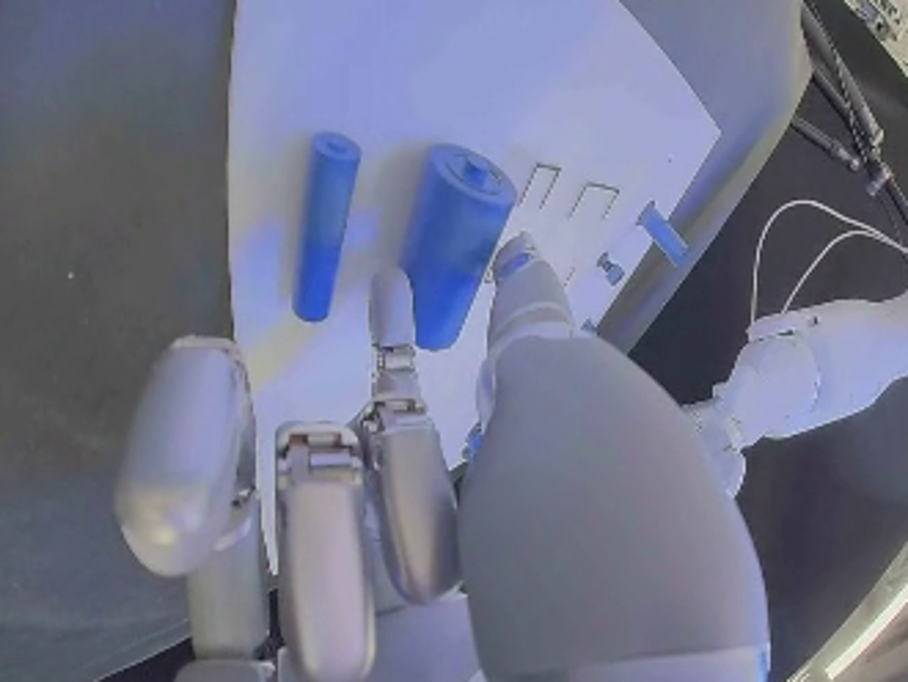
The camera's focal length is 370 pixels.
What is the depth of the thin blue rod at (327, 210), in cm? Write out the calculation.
Real size ≈ 4.9 cm
Edges: (311, 321), (338, 136)
Apparent size = √((338 − 311)² + (321 − 136)²) = 187 px
Distance from the camera = focal length × real size ÷ apparent size = 370 × 4.9 ÷ 187 = 9.7 cm
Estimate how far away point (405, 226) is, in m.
0.139
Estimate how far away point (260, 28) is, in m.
0.063
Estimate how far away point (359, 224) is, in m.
0.123
